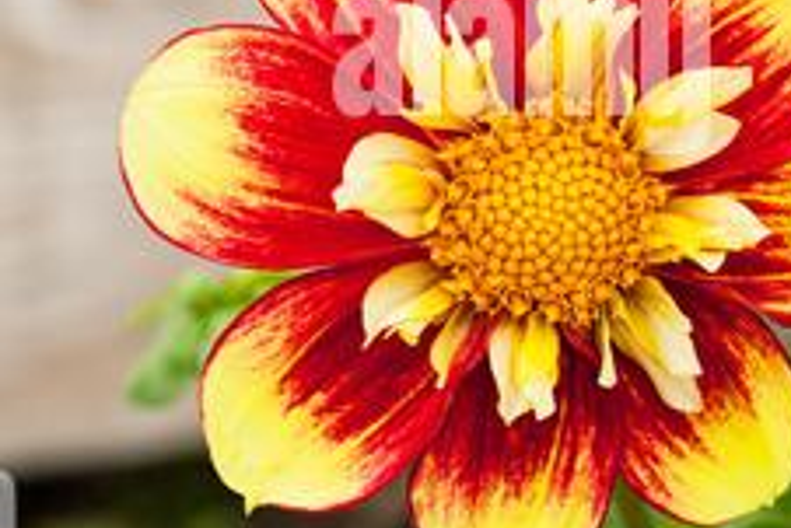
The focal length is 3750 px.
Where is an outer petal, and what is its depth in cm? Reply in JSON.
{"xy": [243, 152], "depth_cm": 45.9}
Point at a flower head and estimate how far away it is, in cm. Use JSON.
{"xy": [523, 187], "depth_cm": 46.2}
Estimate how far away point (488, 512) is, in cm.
46.0
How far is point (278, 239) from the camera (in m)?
0.46
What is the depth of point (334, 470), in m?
0.46
